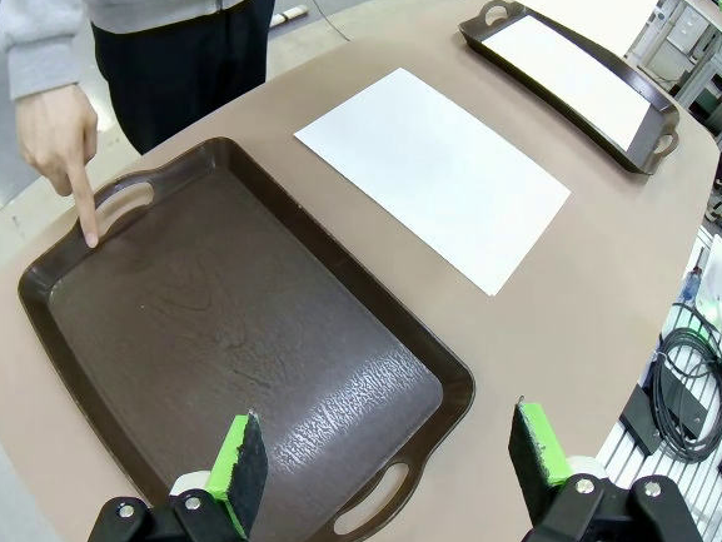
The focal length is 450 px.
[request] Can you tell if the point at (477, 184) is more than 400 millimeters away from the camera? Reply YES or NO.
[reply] YES
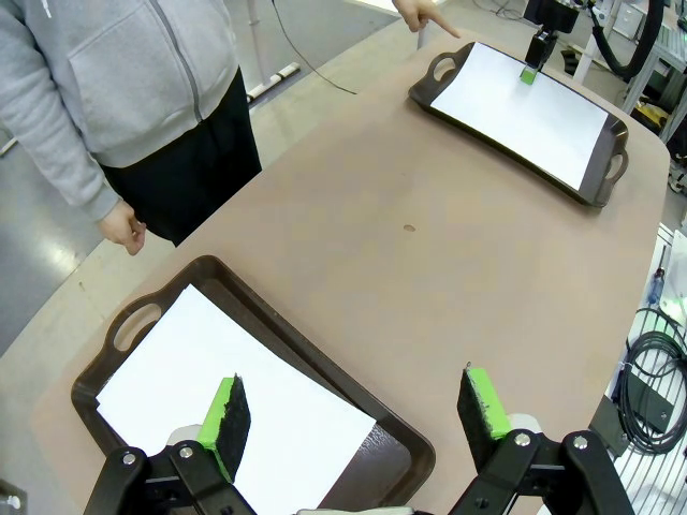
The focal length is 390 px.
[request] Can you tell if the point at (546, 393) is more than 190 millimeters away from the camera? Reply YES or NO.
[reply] YES
